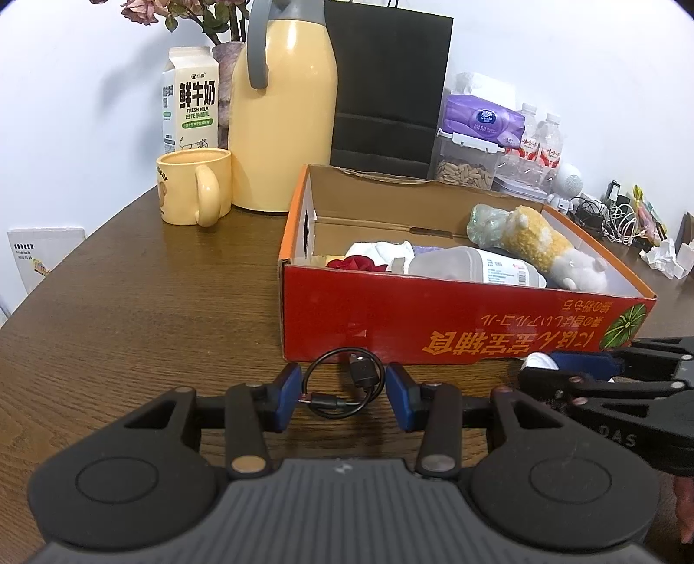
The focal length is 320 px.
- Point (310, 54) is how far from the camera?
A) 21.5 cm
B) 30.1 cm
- B) 30.1 cm
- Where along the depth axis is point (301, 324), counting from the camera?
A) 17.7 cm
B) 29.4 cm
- A) 17.7 cm
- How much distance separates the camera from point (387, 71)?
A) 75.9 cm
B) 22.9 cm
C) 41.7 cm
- C) 41.7 cm
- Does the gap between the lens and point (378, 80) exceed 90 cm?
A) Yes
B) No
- B) No
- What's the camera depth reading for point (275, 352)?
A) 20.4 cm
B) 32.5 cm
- A) 20.4 cm
